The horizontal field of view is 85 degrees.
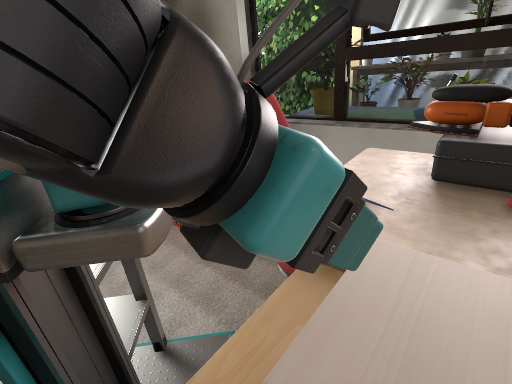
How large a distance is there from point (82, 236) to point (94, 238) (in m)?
0.014

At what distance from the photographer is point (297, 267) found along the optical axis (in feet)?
0.423

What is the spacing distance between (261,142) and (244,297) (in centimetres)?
139.9

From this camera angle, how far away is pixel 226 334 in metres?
1.049

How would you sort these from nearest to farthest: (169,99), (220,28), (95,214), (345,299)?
1. (169,99)
2. (345,299)
3. (95,214)
4. (220,28)

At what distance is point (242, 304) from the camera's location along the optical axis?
135.3 cm

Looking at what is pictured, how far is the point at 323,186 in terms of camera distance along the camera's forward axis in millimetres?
115

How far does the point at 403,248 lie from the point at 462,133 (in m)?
0.478

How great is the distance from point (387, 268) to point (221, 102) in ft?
0.882

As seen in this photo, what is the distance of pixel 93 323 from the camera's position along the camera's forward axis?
22.64 inches

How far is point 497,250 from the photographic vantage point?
0.425 meters

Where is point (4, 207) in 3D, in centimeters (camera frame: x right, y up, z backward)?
(-30.4, -1.9, -33.6)

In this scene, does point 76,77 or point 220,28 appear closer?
point 76,77

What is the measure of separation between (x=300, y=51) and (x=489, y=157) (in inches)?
25.40

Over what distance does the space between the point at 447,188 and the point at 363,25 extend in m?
0.631

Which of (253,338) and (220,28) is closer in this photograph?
(253,338)

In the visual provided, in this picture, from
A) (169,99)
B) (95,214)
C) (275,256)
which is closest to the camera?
(169,99)

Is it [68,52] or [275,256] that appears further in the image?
[275,256]

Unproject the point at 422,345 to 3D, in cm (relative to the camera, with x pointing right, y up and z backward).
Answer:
(12.8, -11.8, -21.4)

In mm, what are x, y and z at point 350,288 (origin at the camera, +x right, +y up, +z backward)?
(93, -95, -273)

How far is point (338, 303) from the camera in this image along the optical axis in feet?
0.845

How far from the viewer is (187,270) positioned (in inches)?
63.88

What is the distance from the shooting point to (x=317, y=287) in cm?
44.5
